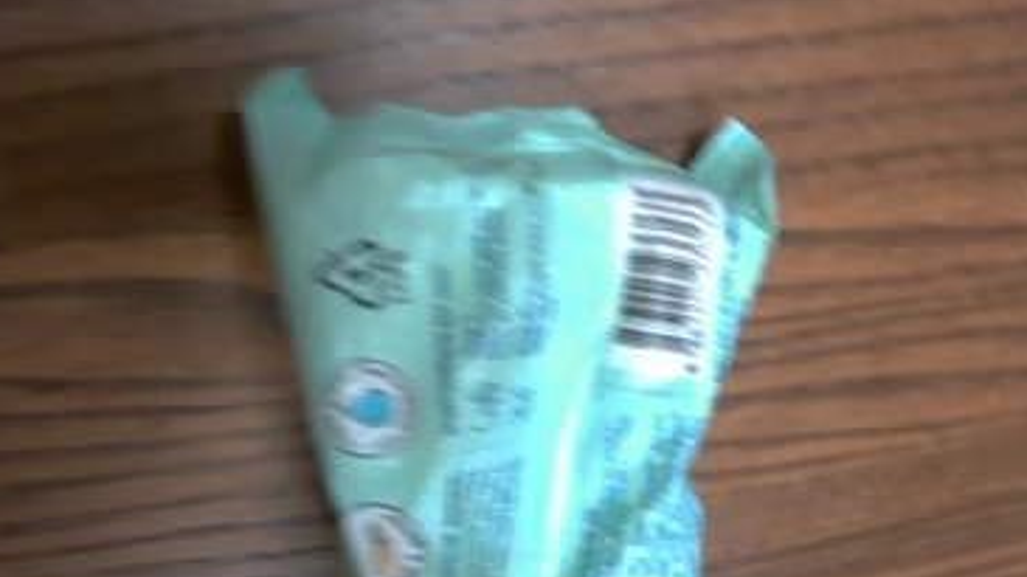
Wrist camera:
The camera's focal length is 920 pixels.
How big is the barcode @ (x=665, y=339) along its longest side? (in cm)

2.7

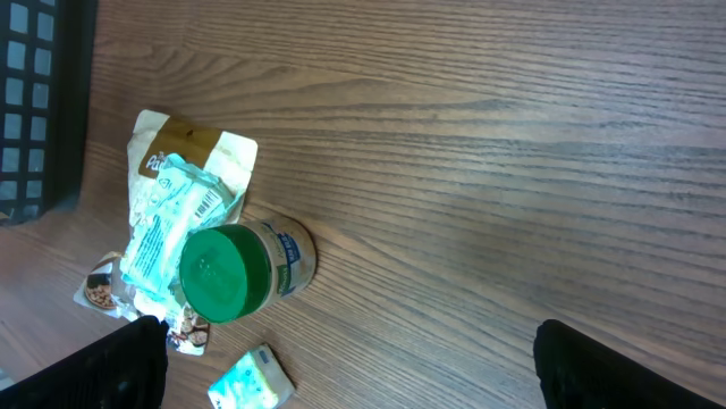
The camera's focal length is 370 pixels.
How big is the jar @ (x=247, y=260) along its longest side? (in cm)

9.9

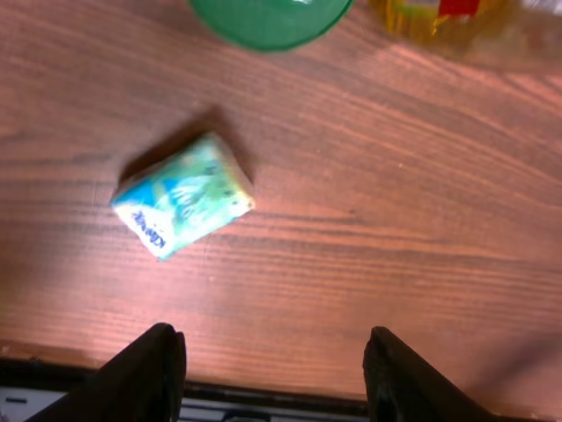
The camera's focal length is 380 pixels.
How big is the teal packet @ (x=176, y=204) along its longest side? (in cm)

7.4

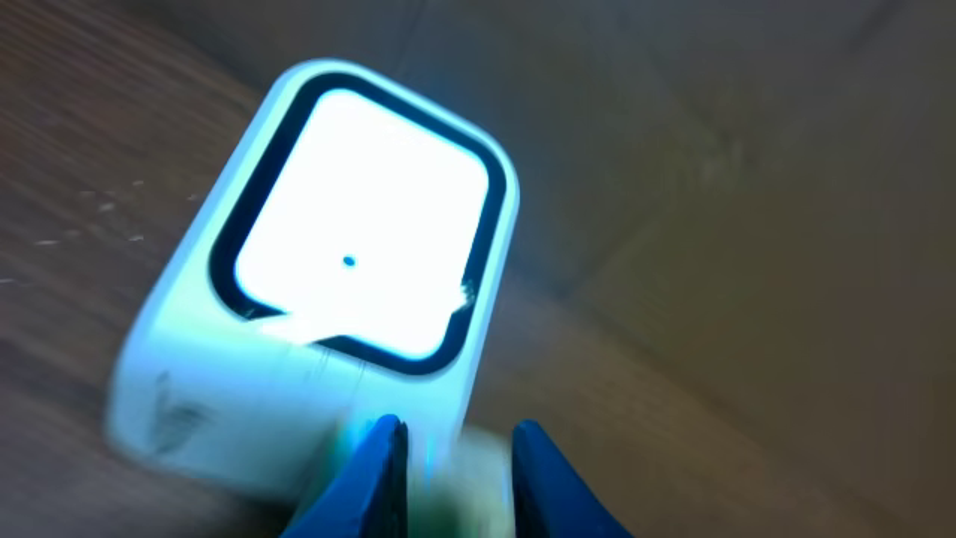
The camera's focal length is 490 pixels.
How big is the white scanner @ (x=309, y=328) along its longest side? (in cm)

14.0

